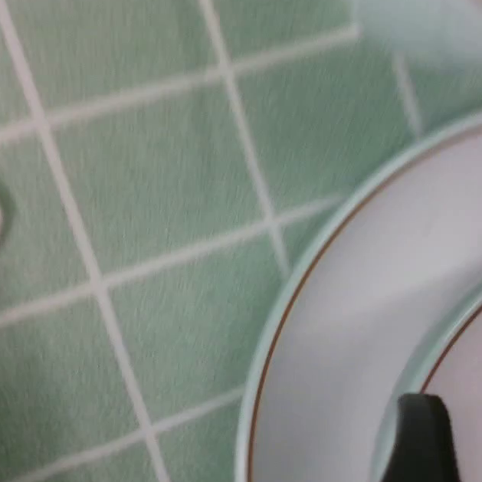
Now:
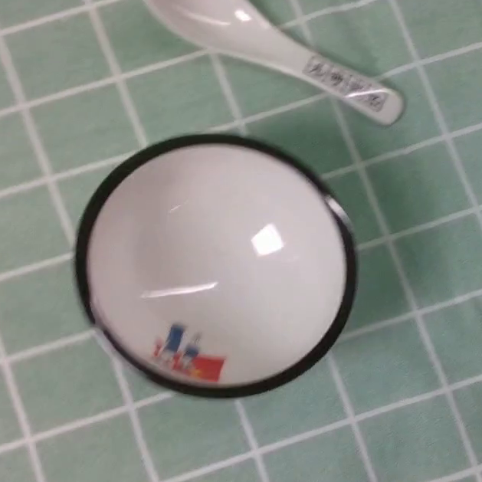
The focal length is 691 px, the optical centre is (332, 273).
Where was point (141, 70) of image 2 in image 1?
out of view
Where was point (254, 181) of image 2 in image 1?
out of view
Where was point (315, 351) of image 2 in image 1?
out of view
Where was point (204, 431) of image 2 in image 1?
out of view
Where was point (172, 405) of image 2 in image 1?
out of view
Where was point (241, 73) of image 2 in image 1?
out of view
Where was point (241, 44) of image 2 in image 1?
out of view
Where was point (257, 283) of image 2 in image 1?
out of view
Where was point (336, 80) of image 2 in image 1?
out of view
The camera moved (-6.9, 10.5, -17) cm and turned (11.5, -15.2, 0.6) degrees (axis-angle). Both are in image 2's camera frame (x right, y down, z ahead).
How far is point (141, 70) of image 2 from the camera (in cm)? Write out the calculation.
Match in image 1: out of view, so can't triangulate
Depth ~ 33.6 cm
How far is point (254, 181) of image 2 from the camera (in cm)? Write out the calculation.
Match in image 1: out of view, so can't triangulate
Depth ~ 29.2 cm
